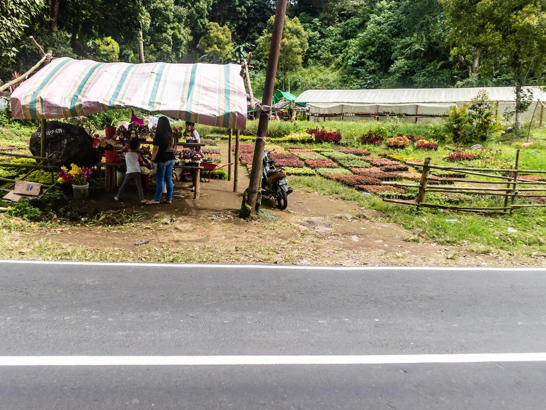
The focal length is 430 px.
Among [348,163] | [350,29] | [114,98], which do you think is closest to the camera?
[114,98]

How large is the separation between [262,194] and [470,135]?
49.4ft

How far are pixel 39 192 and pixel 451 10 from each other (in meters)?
21.5

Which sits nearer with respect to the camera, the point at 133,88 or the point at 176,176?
the point at 133,88

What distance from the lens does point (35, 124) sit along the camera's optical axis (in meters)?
23.1

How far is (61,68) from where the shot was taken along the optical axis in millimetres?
9304

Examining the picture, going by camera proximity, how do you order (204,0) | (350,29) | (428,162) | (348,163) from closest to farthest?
(428,162) → (348,163) → (204,0) → (350,29)

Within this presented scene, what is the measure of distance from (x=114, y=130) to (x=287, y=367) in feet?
27.3

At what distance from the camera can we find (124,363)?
3.43m

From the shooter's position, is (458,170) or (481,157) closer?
(458,170)

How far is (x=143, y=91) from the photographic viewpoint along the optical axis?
8681 mm

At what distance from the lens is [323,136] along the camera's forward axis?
2397 cm

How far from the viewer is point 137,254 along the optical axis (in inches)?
261

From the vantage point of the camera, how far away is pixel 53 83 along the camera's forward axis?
8593mm

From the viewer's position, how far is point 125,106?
824 cm

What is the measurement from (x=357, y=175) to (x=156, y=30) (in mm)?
25327

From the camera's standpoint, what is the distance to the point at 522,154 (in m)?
17.8

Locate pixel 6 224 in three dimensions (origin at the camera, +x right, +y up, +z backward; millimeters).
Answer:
(-4826, -344, -7594)

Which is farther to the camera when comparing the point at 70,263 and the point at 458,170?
the point at 458,170

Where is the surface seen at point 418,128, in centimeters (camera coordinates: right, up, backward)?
(841, 445, -2528)

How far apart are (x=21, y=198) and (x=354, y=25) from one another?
5224cm

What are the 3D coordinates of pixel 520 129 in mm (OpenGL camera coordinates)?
(12678, 3868, -22543)

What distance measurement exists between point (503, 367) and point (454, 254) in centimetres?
421
